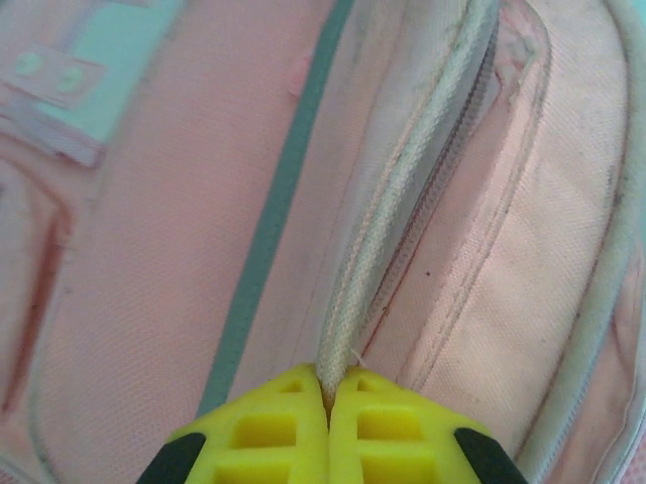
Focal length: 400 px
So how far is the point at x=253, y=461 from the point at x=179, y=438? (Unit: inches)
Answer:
0.5 in
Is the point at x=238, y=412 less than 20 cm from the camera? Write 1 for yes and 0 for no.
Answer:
1
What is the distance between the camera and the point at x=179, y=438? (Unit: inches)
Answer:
2.5 in
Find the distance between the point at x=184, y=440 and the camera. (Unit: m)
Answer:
0.062 m
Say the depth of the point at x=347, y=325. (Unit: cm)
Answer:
8.3 cm
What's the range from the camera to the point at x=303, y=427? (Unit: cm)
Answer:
6.6 cm
